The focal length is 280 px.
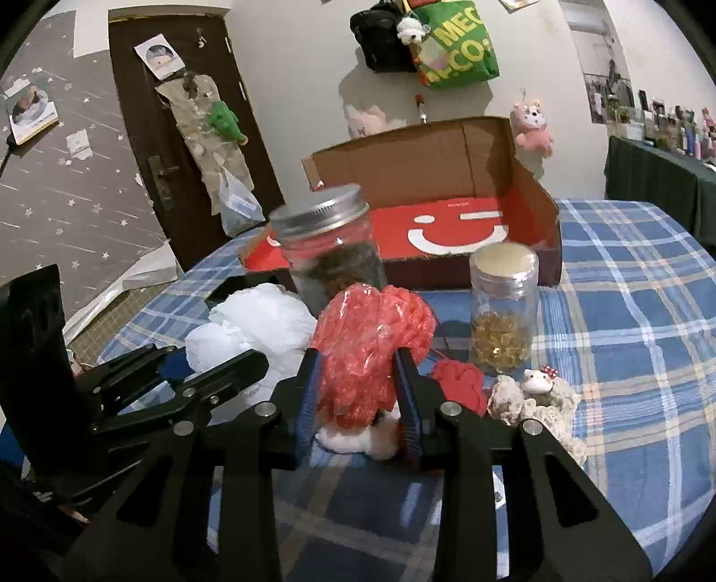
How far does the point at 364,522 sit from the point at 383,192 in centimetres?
47.6

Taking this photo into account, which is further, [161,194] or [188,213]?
[188,213]

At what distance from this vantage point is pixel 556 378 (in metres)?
0.12

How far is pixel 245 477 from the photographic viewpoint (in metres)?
0.05

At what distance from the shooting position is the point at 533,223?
0.840 feet

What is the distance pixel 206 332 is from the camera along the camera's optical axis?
143mm

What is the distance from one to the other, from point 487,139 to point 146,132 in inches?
49.45

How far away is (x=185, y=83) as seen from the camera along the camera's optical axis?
882mm

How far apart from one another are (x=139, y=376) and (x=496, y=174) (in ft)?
1.66

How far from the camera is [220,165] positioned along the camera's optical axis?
3.684ft

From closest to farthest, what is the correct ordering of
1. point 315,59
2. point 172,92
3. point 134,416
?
point 134,416 → point 172,92 → point 315,59

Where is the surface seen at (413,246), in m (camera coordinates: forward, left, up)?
(0.338, -0.072, 0.050)

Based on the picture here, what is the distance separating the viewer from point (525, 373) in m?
0.13

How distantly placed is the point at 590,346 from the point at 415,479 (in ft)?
0.49

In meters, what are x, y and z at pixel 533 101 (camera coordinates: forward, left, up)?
(0.797, -0.759, 0.787)

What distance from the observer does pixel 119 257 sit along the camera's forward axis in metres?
0.72

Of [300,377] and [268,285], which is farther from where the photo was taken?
[268,285]
